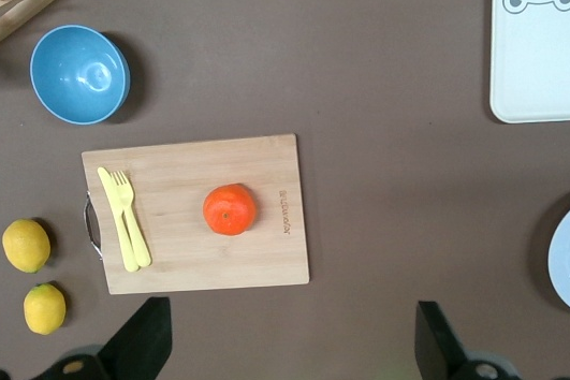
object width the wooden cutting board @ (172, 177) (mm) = 324
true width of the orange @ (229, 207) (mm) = 70
